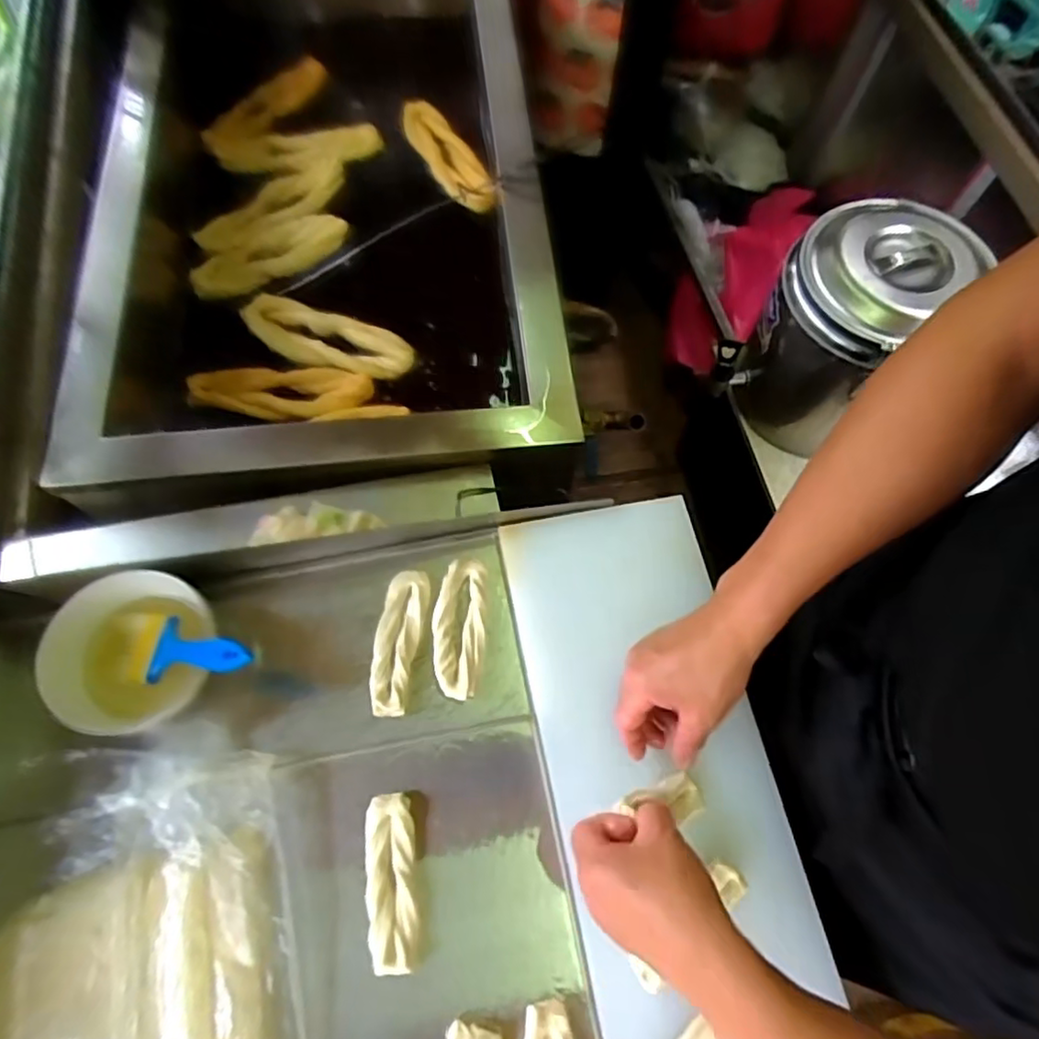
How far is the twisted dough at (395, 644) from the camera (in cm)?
57.2
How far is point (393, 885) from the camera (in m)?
0.493
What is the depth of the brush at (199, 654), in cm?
51.2
